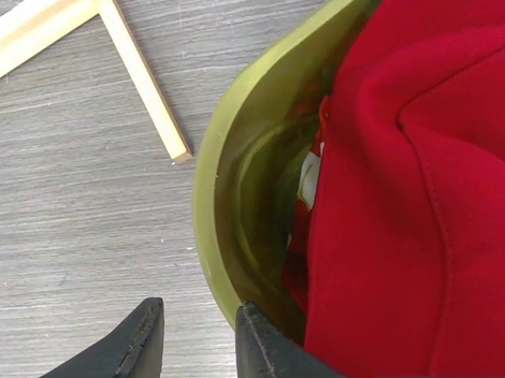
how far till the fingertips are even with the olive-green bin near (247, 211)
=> Around 2.9 in.
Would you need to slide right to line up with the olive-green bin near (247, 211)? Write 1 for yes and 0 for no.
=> 1
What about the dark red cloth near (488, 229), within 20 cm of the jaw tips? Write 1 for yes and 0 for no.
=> 1
